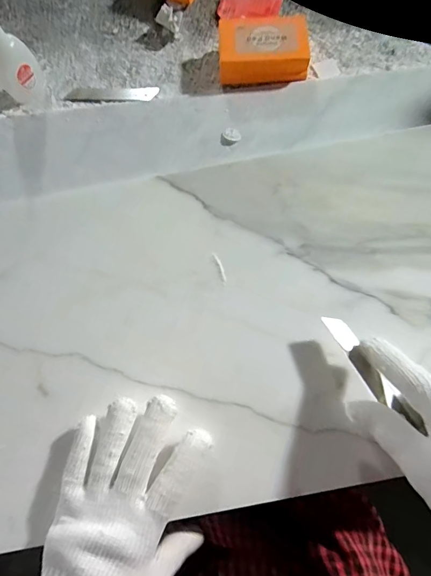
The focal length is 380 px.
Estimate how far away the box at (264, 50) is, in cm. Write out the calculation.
Edges: (218, 50), (310, 50)
True size ≈ 9.7 cm
Size in the image = 310 - 218 = 92 px
Depth = focal length × true size / size in the image = 380 × 9.7 / 92 = 40.1 cm
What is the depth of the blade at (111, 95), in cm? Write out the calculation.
Edges: (66, 95), (158, 94)
True size ≈ 10.2 cm
Size in the image = √((158 - 66)² + (95 - 94)²) = 92 px
Depth = focal length × true size / size in the image = 380 × 10.2 / 92 = 42.1 cm
